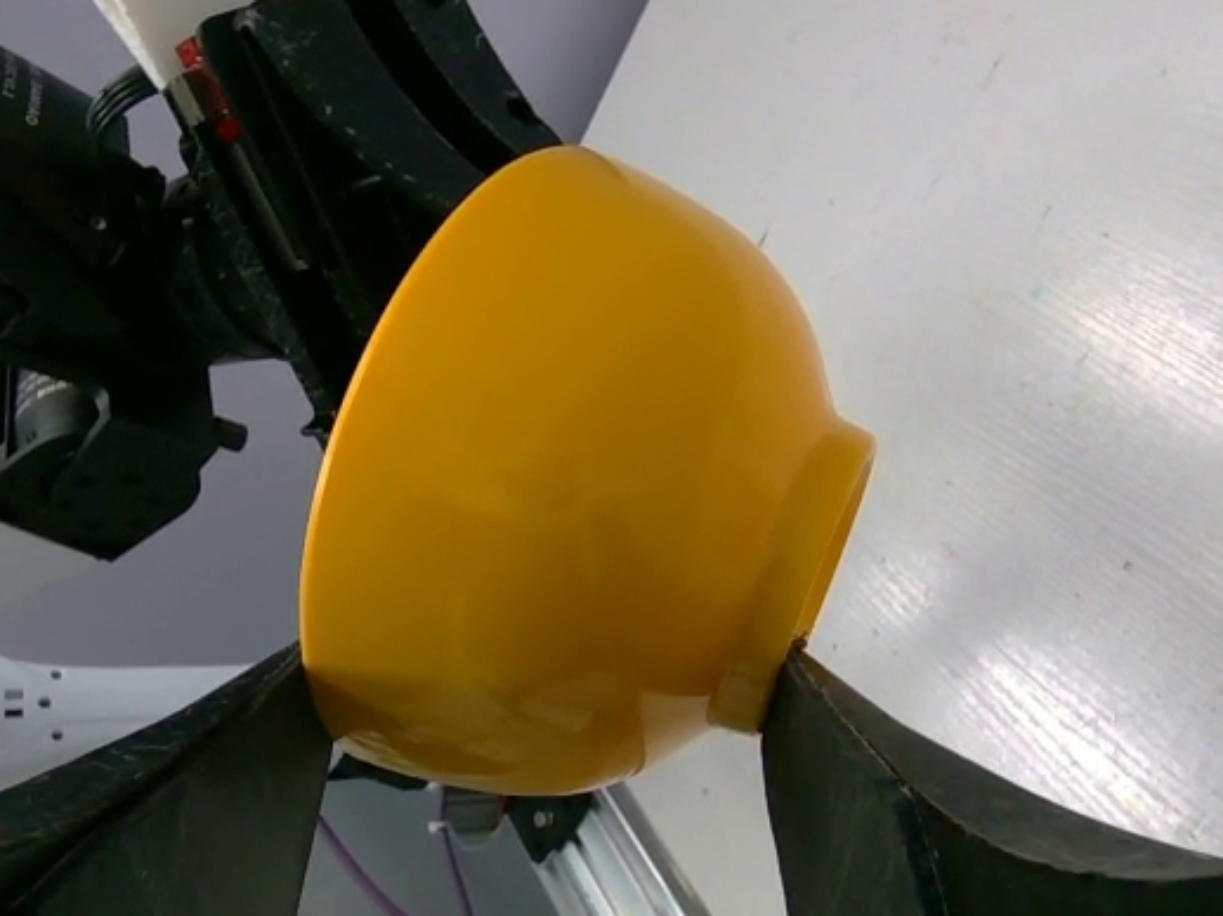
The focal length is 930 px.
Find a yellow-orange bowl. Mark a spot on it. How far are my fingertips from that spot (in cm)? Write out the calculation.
Where the fingertips would meet: pixel (544, 661), depth ≈ 14.9 cm
Yellow-orange bowl: pixel (593, 478), depth ≈ 11.6 cm
Forward = object depth - fingertip depth = 11.6 - 14.9 = -3.3 cm
Right of the fingertips ≈ 0.7 cm
Down from the fingertips ≈ -2.7 cm
Total distance = sqrt(forward^2 + right^2 + down^2) = sqrt((-3.3)^2 + 0.7^2 + (-2.7)^2) = 4.3 cm
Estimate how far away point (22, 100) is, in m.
0.221
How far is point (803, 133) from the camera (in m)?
0.527
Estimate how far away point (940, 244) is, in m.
0.452
